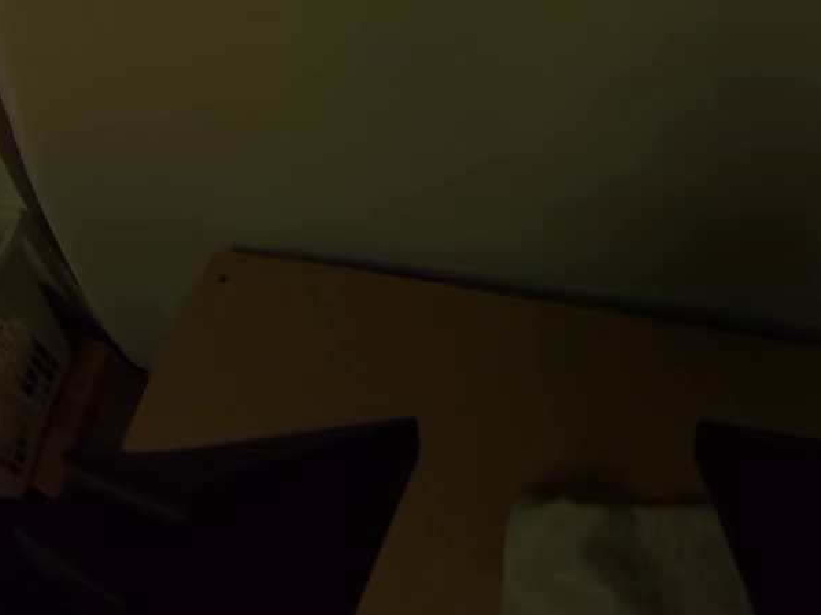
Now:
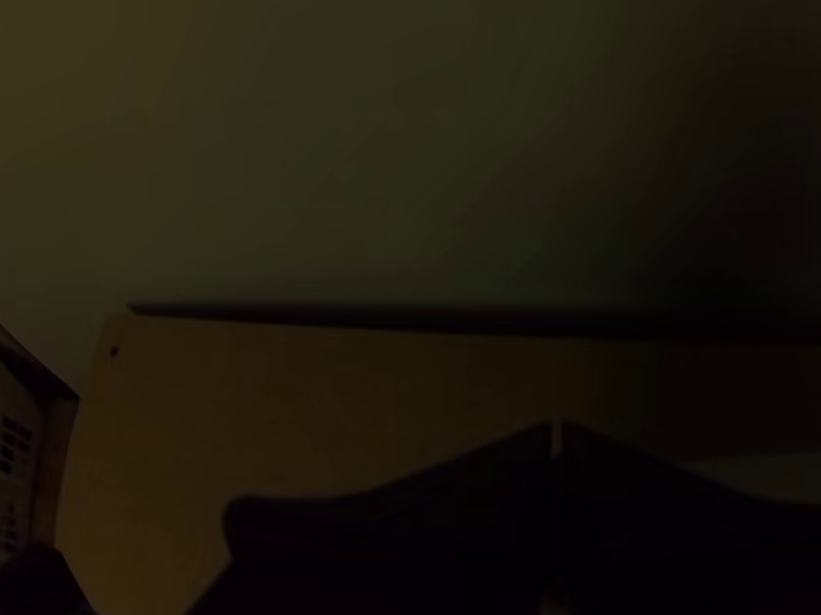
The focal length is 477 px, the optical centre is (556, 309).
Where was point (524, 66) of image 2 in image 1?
[599, 124]
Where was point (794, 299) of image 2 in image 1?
[757, 304]
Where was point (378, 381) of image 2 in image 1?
[460, 319]
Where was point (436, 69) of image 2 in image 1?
[548, 117]
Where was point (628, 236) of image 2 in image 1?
[644, 240]
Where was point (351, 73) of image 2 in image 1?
[494, 108]
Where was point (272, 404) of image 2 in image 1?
[374, 327]
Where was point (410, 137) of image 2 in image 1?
[521, 155]
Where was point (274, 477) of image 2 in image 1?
[372, 377]
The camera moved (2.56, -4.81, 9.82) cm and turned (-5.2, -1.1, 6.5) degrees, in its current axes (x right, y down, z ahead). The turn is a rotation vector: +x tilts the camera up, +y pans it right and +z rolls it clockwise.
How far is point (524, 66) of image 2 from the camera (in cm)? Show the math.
Same point in image 1: (599, 124)
Lens distortion: too large to triangulate
Estimated depth ≈ 13.5 cm
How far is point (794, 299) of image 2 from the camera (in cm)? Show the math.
Same point in image 1: (757, 304)
Lens distortion: too large to triangulate
Estimated depth ≈ 24.9 cm
